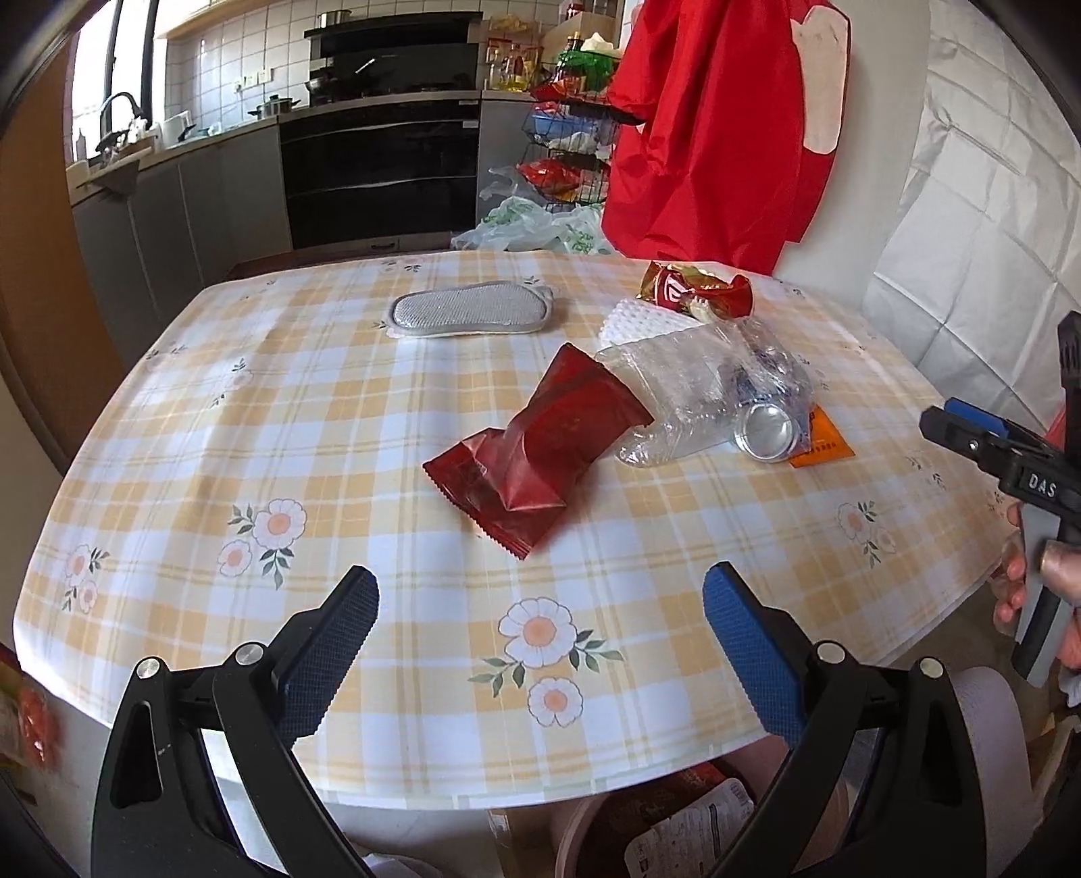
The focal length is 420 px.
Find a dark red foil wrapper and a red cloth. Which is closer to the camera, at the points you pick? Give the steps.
Dark red foil wrapper: pixel (534, 453), depth ≈ 23.5 cm
Red cloth: pixel (717, 122), depth ≈ 40.6 cm
Depths: 23.5 < 40.6
Closer: dark red foil wrapper
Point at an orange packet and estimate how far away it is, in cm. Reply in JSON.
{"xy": [821, 443], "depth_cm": 29.3}
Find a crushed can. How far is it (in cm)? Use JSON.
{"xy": [767, 433], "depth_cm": 28.7}
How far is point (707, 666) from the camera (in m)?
0.187
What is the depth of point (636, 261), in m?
0.568
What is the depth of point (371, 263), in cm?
49.3
